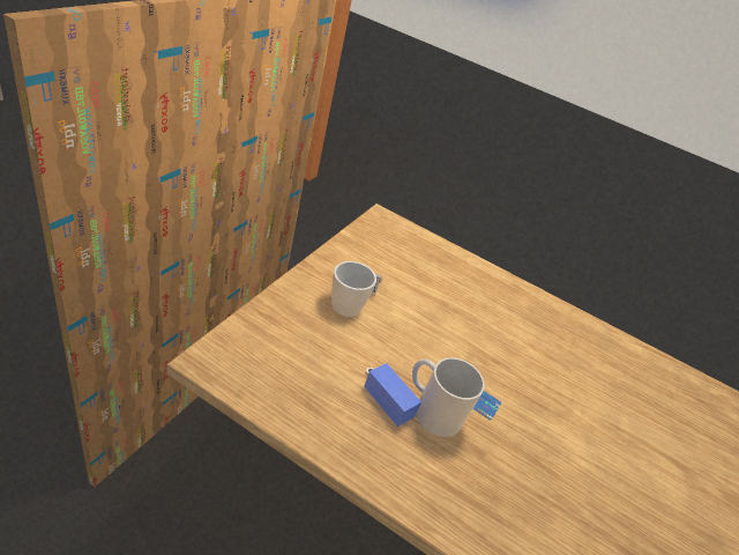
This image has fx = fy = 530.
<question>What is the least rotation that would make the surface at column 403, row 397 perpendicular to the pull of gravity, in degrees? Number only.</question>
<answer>0</answer>
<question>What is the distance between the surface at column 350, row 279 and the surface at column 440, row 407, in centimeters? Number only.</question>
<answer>34.2</answer>
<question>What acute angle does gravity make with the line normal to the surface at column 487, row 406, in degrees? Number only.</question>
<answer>0</answer>
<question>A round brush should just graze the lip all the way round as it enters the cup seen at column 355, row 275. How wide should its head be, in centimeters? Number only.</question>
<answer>7.6</answer>
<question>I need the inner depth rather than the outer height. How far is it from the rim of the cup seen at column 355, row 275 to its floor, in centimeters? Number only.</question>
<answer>8.1</answer>
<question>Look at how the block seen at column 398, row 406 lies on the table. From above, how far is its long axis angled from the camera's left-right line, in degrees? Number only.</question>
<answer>52</answer>
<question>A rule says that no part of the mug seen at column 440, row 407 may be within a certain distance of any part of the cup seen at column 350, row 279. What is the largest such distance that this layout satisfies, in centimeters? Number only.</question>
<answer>17.4</answer>
